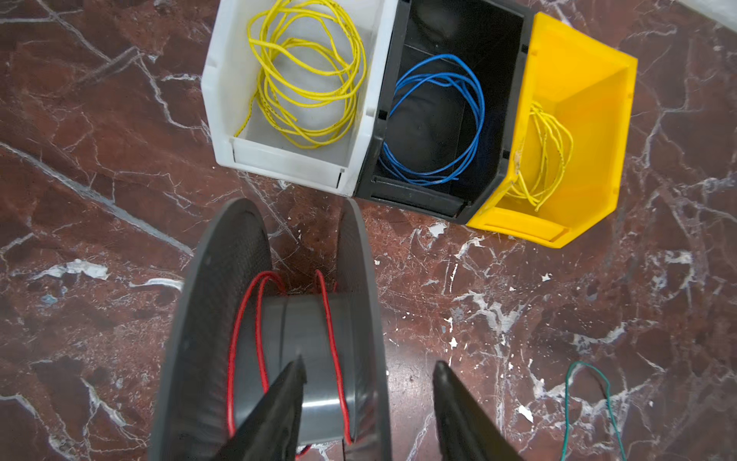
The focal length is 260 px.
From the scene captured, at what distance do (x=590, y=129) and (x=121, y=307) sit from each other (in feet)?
1.620

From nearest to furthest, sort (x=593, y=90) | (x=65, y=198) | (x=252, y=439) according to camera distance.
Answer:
(x=252, y=439)
(x=65, y=198)
(x=593, y=90)

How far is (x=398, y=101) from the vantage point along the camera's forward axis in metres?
0.275

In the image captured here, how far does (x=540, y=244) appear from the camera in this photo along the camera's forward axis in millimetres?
322

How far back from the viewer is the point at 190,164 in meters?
0.246

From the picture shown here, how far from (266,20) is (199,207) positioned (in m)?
0.165

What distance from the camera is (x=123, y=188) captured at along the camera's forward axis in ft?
0.772

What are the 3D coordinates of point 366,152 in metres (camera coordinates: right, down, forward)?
(0.000, -0.059, 0.210)

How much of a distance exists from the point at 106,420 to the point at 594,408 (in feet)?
1.803

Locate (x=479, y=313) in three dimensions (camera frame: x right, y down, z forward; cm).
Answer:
(13.3, 9.3, 30.6)

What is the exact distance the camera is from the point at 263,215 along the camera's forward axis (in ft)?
0.848

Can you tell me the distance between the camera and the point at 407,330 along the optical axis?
0.946ft

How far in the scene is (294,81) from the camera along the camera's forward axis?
258 millimetres

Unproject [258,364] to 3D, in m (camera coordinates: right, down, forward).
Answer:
(-0.055, 0.063, 0.129)

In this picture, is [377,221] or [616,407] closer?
[377,221]

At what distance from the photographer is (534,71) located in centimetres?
22.6

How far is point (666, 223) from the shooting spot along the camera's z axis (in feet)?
1.190

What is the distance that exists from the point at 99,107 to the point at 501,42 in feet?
1.231

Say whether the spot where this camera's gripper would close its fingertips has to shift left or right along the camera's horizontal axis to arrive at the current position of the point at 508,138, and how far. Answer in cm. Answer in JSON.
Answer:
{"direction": "right", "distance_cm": 12.2}

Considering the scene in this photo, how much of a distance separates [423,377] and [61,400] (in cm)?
34.0

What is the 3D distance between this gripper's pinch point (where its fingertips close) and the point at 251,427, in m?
0.041

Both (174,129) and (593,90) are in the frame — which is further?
(593,90)

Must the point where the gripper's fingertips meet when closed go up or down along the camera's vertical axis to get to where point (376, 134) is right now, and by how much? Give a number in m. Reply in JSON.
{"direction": "up", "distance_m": 0.119}

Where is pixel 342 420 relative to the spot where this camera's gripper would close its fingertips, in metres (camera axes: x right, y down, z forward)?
(-0.012, 0.041, 0.039)

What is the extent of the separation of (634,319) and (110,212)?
0.623 m

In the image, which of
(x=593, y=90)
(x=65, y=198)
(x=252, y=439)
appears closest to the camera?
(x=252, y=439)

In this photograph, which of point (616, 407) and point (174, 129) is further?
point (616, 407)
